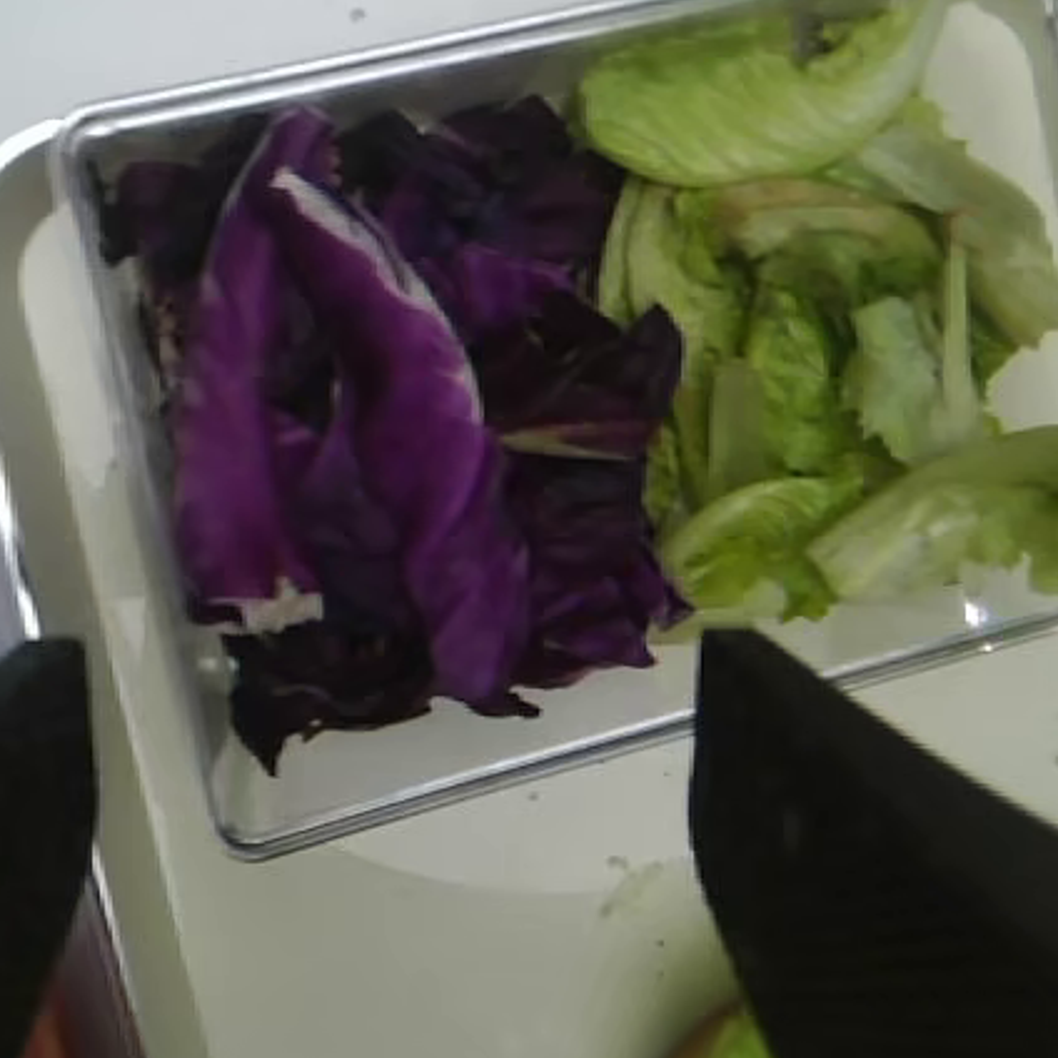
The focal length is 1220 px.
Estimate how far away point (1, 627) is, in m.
0.255
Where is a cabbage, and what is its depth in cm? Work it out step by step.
Pixel: (774, 91)
Edge pixels: (584, 131), (926, 60)
Size in the image = sqrt((926 - 584)^2 + (131 - 60)^2) = 349 px
Actual size: about 7.4 cm
Depth = focal length * actual size / size in the image = 1220 * 7.4 / 349 = 25.9 cm
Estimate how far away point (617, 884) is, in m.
0.274
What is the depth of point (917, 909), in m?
0.075
